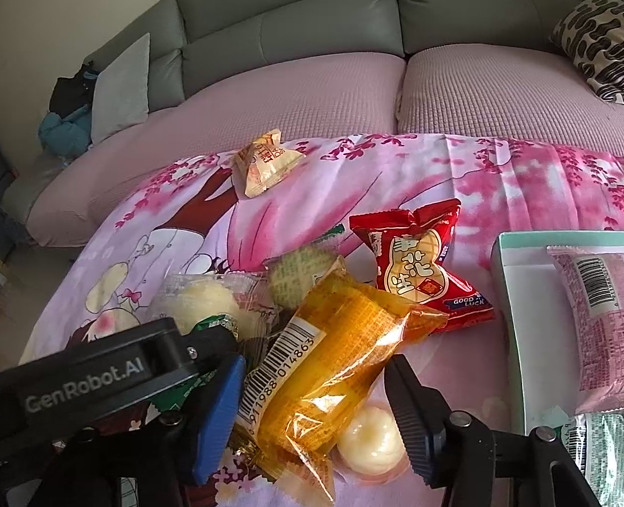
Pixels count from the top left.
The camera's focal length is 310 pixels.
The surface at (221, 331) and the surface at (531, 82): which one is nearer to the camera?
The surface at (221, 331)
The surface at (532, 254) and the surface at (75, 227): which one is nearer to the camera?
The surface at (532, 254)
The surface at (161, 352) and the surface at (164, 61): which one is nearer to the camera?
The surface at (161, 352)
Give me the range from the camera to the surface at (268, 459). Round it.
Roughly 9 centimetres
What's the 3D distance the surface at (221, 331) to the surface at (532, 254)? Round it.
Roughly 19 centimetres
